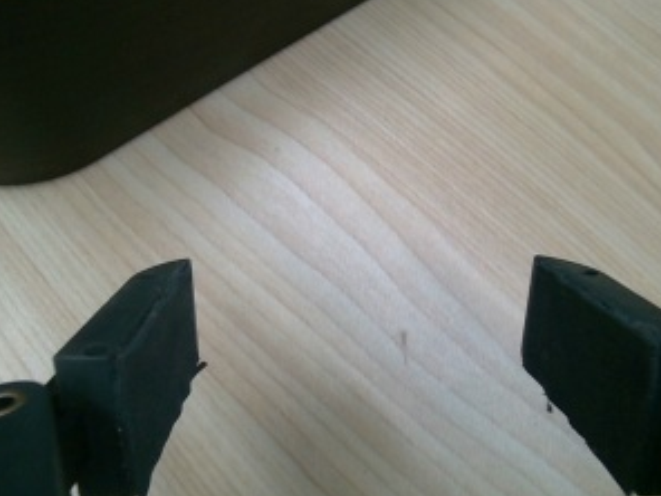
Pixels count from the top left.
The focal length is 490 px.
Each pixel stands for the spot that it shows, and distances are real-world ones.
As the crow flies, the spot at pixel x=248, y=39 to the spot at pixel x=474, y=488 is 15.7 centimeters.
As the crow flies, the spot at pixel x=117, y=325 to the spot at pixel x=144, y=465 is 2.1 centimeters.
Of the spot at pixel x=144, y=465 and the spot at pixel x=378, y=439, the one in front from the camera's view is the spot at pixel x=144, y=465.
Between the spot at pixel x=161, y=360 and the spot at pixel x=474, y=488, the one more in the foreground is the spot at pixel x=161, y=360.
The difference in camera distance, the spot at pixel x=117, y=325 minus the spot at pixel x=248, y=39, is -9.6 centimeters.
